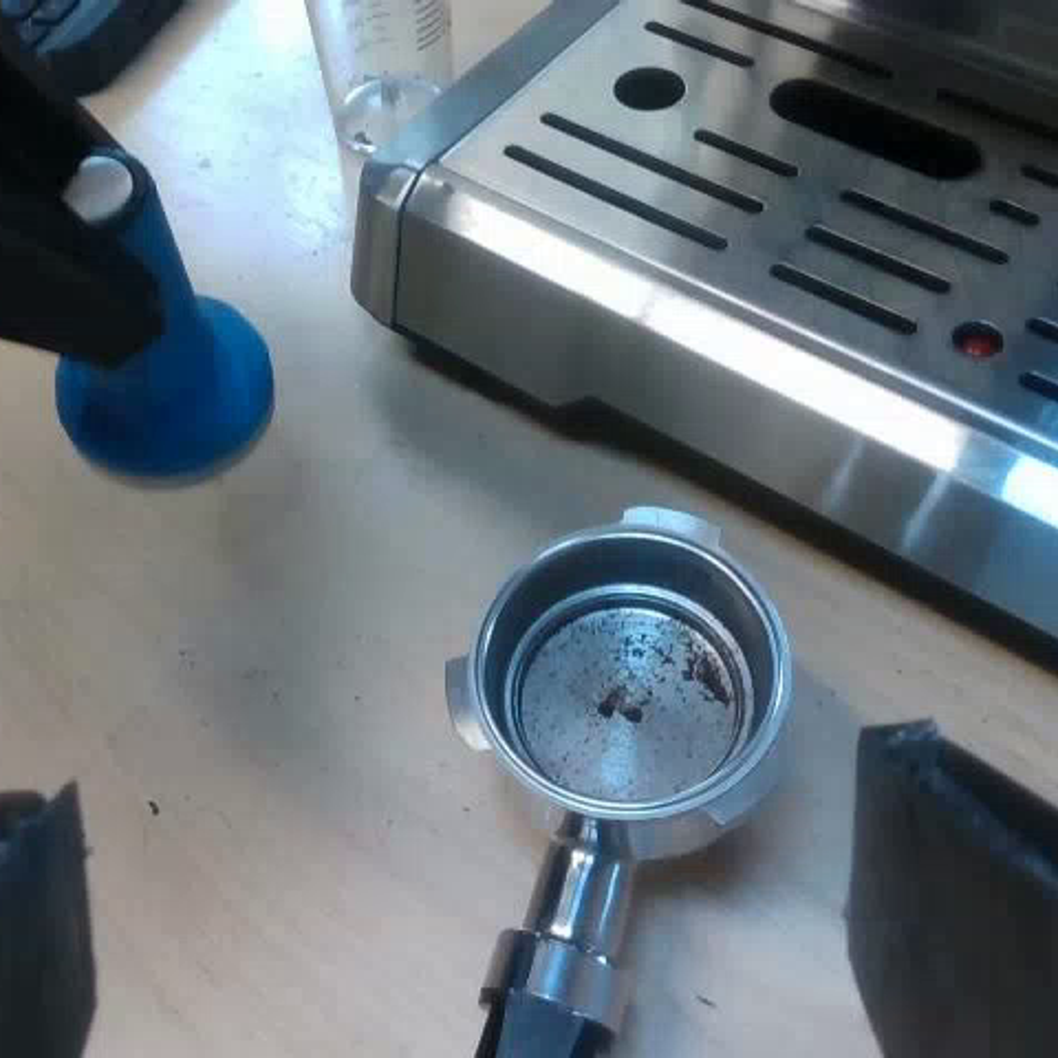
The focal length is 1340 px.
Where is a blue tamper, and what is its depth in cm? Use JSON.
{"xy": [168, 413], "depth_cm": 29.4}
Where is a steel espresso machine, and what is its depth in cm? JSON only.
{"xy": [814, 236], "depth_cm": 32.2}
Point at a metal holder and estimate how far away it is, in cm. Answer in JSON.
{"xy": [624, 682], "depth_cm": 26.5}
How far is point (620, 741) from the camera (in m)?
0.260
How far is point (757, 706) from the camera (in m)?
0.254
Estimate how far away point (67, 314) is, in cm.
25.7
